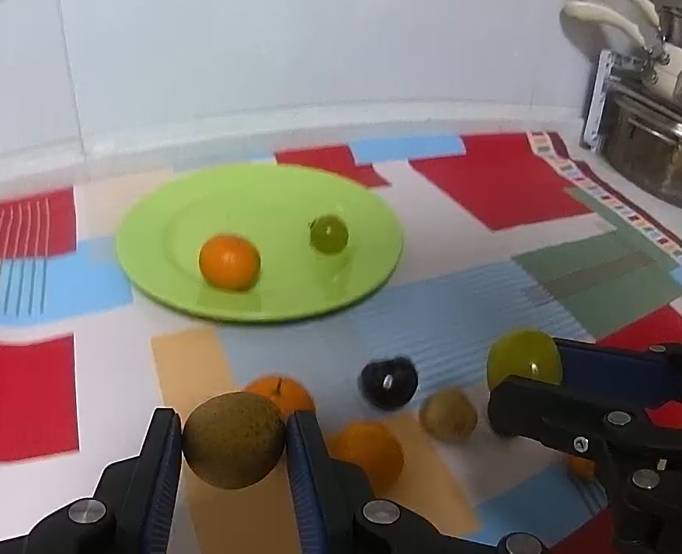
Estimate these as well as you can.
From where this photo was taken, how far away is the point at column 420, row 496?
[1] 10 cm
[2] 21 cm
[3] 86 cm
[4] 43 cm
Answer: [2]
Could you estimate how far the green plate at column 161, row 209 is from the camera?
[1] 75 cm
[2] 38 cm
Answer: [2]
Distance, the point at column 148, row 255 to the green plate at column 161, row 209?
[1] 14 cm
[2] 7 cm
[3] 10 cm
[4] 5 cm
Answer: [2]
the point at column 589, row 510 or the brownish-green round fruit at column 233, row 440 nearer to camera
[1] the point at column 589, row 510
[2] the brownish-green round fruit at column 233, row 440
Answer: [2]
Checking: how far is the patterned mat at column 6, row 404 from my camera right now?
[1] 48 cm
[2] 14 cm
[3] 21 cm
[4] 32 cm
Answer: [3]
